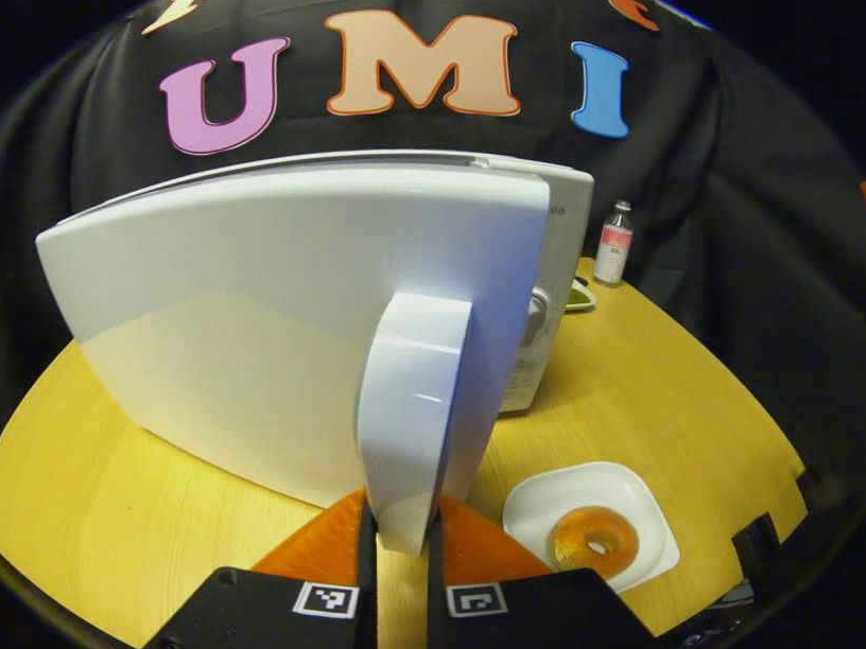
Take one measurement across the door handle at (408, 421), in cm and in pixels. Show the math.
Actual size ≈ 1.9 cm
Endpoints: (355, 412), (447, 429)
Size in the image = √((447 - 355)² + (429 - 412)²) = 94 px
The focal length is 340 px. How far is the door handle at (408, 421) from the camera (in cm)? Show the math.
Distance = focal length × actual size / size in the image = 340 × 1.9 / 94 = 6.9 cm
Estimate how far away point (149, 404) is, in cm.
18.8
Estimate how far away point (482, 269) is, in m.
0.075
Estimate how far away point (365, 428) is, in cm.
6.9
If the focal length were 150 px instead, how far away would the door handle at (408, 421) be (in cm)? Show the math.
Distance = focal length × actual size / size in the image = 150 × 1.9 / 94 = 3.0 cm
